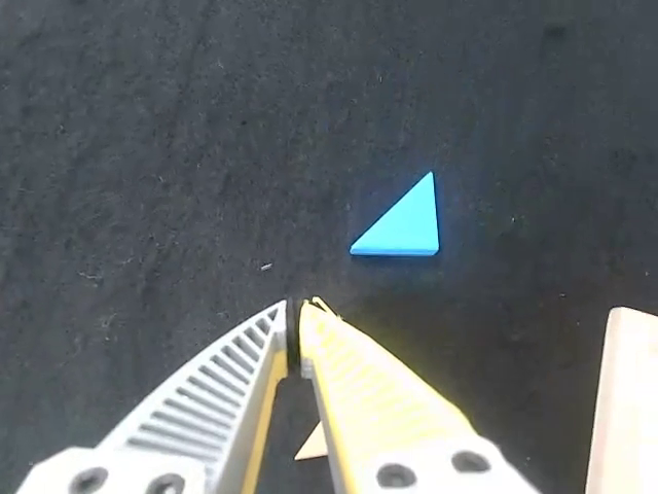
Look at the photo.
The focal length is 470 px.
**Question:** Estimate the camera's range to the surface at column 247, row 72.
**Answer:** about 20 centimeters

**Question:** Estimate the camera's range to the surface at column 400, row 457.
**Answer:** about 7 centimeters

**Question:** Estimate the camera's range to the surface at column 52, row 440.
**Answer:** about 16 centimeters

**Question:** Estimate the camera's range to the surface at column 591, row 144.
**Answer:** about 20 centimeters

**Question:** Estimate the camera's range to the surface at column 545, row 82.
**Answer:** about 21 centimeters

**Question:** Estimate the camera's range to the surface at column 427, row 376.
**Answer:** about 18 centimeters

